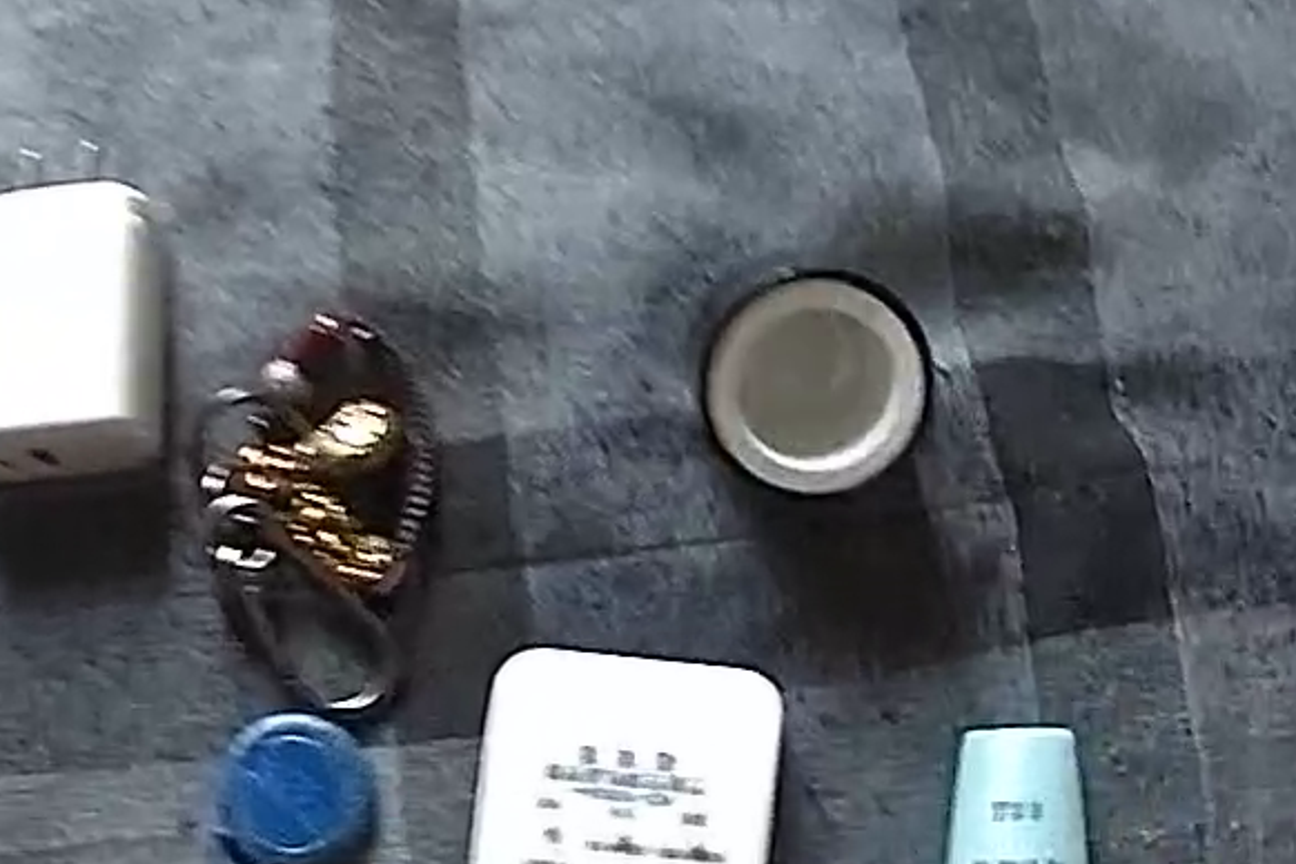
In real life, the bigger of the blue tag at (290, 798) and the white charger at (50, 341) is the white charger.
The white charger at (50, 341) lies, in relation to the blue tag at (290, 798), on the left side of it in the image.
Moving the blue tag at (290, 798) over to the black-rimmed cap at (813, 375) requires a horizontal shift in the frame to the right.
